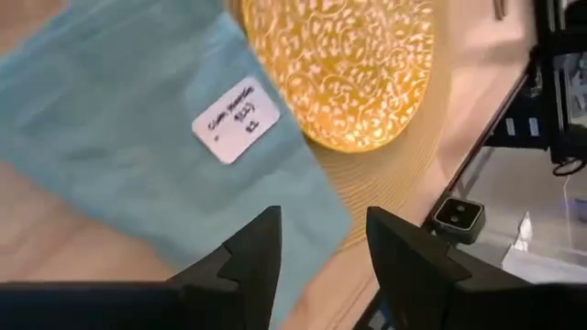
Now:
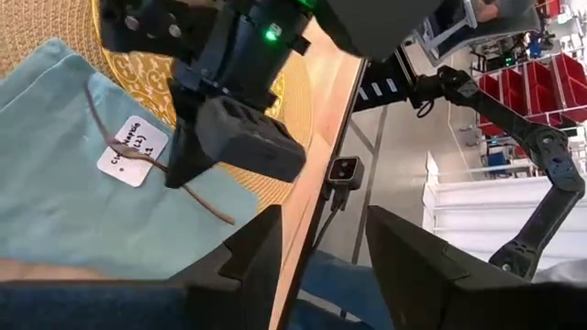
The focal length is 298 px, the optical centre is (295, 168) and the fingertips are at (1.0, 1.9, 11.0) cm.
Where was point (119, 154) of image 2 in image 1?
[219, 119]
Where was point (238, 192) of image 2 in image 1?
[330, 198]
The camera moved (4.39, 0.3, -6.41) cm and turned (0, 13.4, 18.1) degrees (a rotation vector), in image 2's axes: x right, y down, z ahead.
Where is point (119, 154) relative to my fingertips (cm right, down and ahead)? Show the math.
Match in image 1: (219, 119)
Lens distortion: small
Corrected for the turn = (219, 119) rotated by (0, -13.4, -18.1) degrees = (126, 154)
Disparity in x = 126 − 119 = 7 px, too small to triangulate
Estimated depth ≈ 23.8 cm
Right of the camera = (x − centre x) × depth ÷ focal length = (119 − 295) × 23.8 ÷ 298 = -14.1 cm
Down from the camera = (y − centre y) × depth ÷ focal length = (154 − 168) × 23.8 ÷ 298 = -1.1 cm
From the fingertips = (right, down, depth) − fingertips = (-14.1, -1.1, 23.8) − (1.0, 1.9, 11.0) = (-15.1, -3.0, 12.8) cm
Would the fingertips close on that exact spot? no
